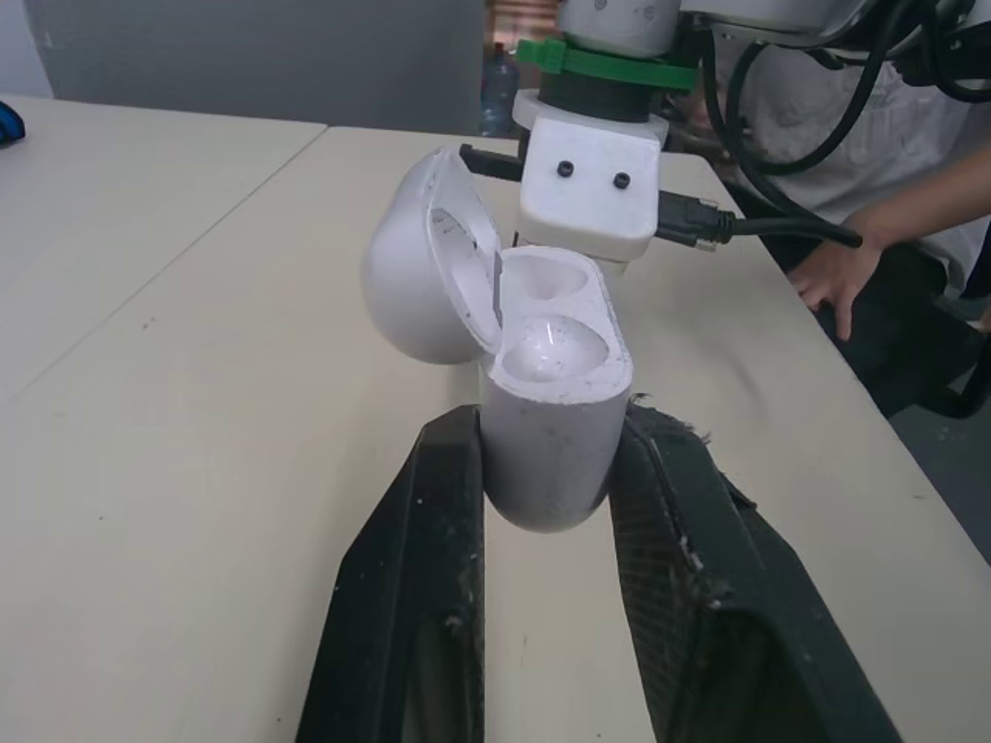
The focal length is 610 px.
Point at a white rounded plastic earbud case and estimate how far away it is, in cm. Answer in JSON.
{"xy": [528, 313], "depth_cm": 9.0}
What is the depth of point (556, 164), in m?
0.205
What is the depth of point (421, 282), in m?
0.077
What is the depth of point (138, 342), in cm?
29.9
